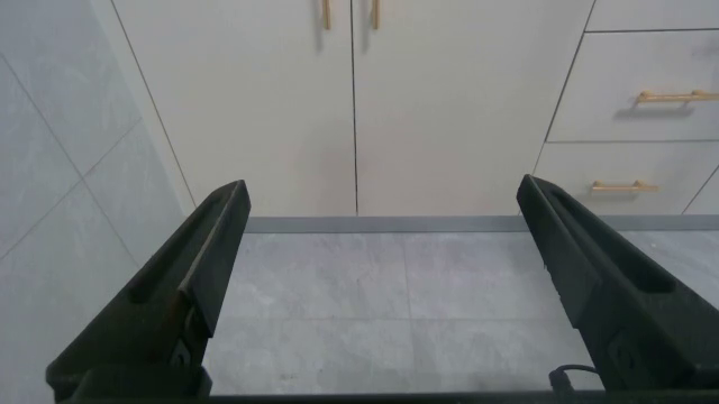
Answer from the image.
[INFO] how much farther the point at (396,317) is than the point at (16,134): 37 cm
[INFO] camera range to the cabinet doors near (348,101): 74 cm
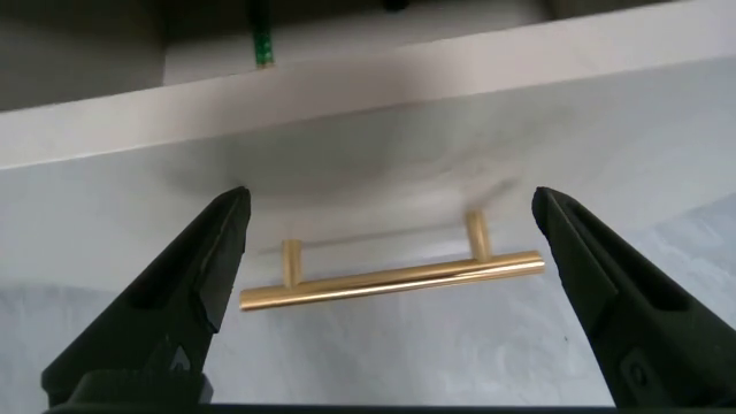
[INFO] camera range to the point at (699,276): 60 cm
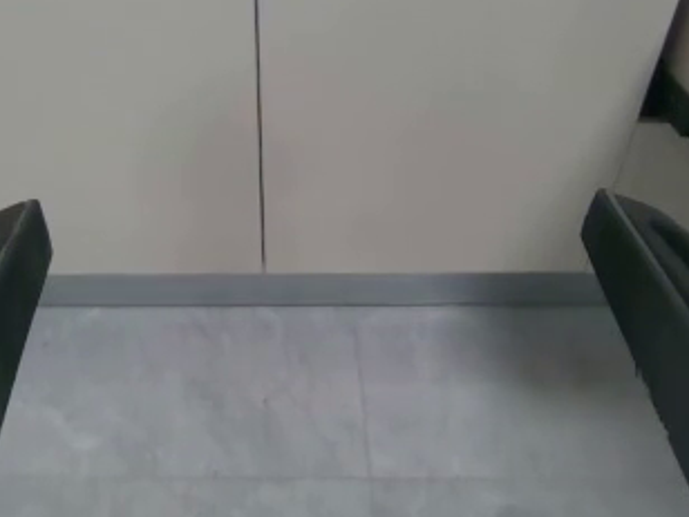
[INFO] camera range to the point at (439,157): 85 cm
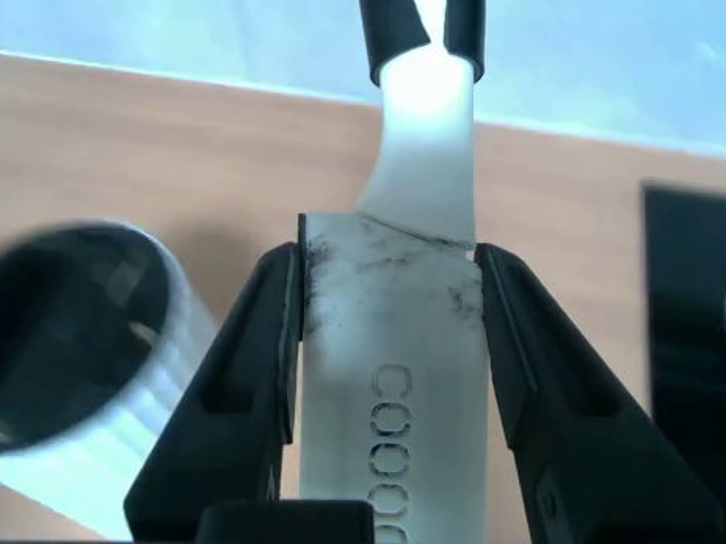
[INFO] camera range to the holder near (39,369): 28 cm
